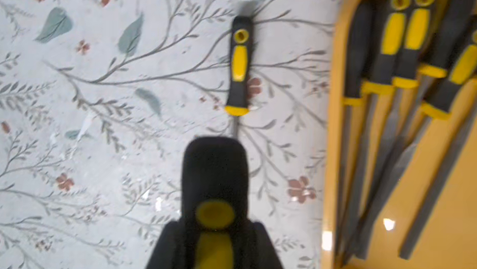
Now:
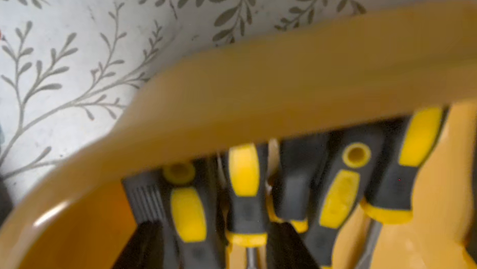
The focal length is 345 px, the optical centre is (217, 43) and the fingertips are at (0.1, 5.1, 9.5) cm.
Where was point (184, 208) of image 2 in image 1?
[392, 28]
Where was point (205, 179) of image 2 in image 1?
[408, 14]
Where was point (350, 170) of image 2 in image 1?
[476, 45]
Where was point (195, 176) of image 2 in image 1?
[407, 6]
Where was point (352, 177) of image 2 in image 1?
out of view
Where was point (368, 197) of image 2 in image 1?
out of view
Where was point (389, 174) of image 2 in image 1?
out of view
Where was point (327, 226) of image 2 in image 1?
[454, 82]
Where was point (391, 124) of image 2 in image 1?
out of view
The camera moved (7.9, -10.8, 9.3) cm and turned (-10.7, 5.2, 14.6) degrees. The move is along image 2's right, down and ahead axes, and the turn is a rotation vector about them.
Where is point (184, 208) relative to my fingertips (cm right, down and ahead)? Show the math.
In image 1: (392, 28)
Lens distortion: small
Corrected for the turn = (392, 28) rotated by (10.7, -5.2, -14.6) degrees = (343, -75)
Parallax in y = -75 - 208 = -283 px
Pixels from centre = -75 - 43 = -118 px
Depth = (focal length · move down - pixels from centre · move ahead) / parallax = (345 · (-10.8) - (-118) · 9.3) / (-283) = (-3726 - (-1097.4)) / (-283) = -2628.6 / (-283) = 9.3 cm
Right of the camera ≈ -0.9 cm
Down from the camera ≈ 4.1 cm
From the fingertips = (right, down, depth) - fingertips = (-0.9, 4.1, 9.3) - (0.1, 5.1, 9.5) = (-1.0, -1.0, -0.2) cm
Would the fingertips close on that exact spot? yes
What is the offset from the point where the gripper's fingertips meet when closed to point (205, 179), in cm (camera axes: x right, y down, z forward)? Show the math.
In image 1: (408, 14)
Lens distortion: small
Corrected for the turn = (408, 14) rotated by (10.7, -5.2, -14.6) degrees = (355, -93)
Parallax in y = -93 - 179 = -272 px
Pixels from centre = -93 - 43 = -136 px
Depth = (focal length · move down - pixels from centre · move ahead) / parallax = (345 · (-10.8) - (-136) · 9.3) / (-272) = (-3726 - (-1264.8)) / (-272) = -2461.2 / (-272) = 9.0 cm
Right of the camera ≈ -0.3 cm
Down from the camera ≈ 3.4 cm
From the fingertips = (right, down, depth) - fingertips = (-0.3, 3.4, 9.0) - (0.1, 5.1, 9.5) = (-0.4, -1.7, -0.5) cm
Would the fingertips close on that exact spot? maybe
